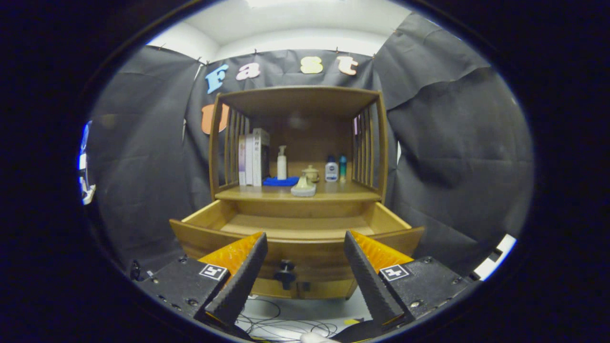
The 3D distance between the worktop @ [333, 192] and the cream lidded jar @ [310, 173] comes to 0.214 m.
The vector from the honey-brown wooden cabinet @ [298, 103] to the white pump bottle @ [281, 165] has a length of 0.337 m.
Between the honey-brown wooden cabinet @ [298, 103] and point [181, 193], the lens is nearest to the honey-brown wooden cabinet @ [298, 103].
Between the cream lidded jar @ [310, 173] and point [304, 187], the nearer to the camera turns out to be point [304, 187].
The direct distance between the dark blue cap @ [331, 159] and point [388, 120] works out to 0.704 m.
